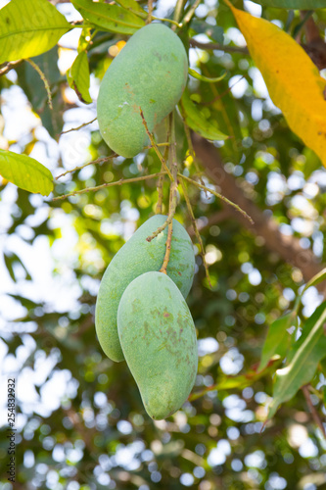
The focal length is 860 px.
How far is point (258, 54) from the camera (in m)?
0.825
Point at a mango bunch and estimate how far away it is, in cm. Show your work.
Pixel: (152, 317)
Edge pixels: (144, 224), (160, 418)
Size in pixels = √((160 - 144)² + (418 - 224)²) = 195 px
Actual size ≈ 14.6 cm
Depth = focal length · actual size / size in pixels = 860 · 14.6 / 195 = 64.4 cm
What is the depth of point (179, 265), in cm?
70.4
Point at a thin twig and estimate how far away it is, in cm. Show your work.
Pixel: (171, 192)
Edge pixels: (165, 272), (173, 114)
Size in pixels = √((173 - 165)² + (272 - 114)²) = 158 px
Actual size ≈ 13.4 cm
Depth = focal length · actual size / size in pixels = 860 · 13.4 / 158 = 72.9 cm
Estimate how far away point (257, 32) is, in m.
0.825
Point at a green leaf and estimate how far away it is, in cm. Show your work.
Pixel: (277, 339)
Edge pixels: (260, 369), (291, 312)
Size in pixels = √((291 - 260)² + (369 - 312)²) = 65 px
Actual size ≈ 7.6 cm
Depth = focal length · actual size / size in pixels = 860 · 7.6 / 65 = 100.6 cm
